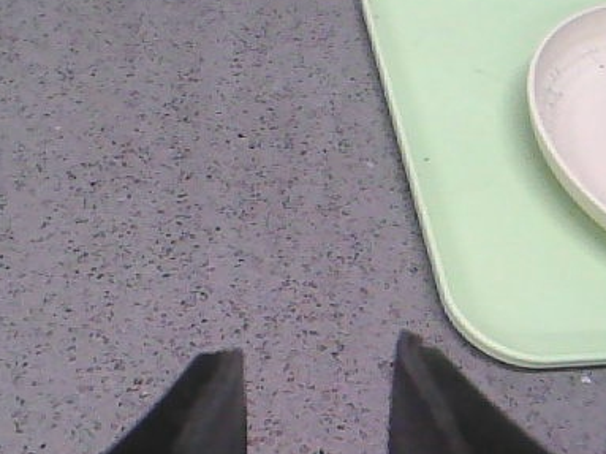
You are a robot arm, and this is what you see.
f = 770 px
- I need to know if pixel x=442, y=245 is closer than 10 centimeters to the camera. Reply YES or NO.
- NO
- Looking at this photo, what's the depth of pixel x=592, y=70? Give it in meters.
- About 0.421 meters from the camera.
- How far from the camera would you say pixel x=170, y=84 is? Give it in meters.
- It's 0.388 meters away.
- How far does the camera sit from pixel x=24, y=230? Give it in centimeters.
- Looks like 32.3 centimeters.
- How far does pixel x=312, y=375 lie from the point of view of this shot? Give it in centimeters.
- Estimated at 29.5 centimeters.
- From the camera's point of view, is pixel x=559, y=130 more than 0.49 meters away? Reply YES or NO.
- NO
